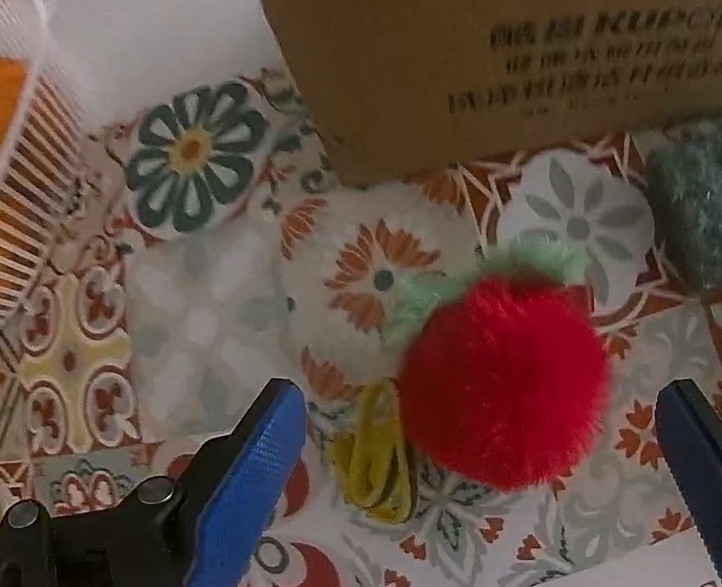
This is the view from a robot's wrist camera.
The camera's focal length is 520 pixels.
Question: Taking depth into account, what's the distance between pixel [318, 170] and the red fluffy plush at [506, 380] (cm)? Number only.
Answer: 15.1

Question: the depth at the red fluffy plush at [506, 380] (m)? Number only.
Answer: 0.155

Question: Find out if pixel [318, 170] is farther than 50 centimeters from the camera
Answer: No.

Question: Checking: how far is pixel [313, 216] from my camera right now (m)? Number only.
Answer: 0.252

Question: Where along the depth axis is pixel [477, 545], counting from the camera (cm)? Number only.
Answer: 20.1

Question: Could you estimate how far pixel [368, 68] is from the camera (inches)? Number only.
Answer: 6.3

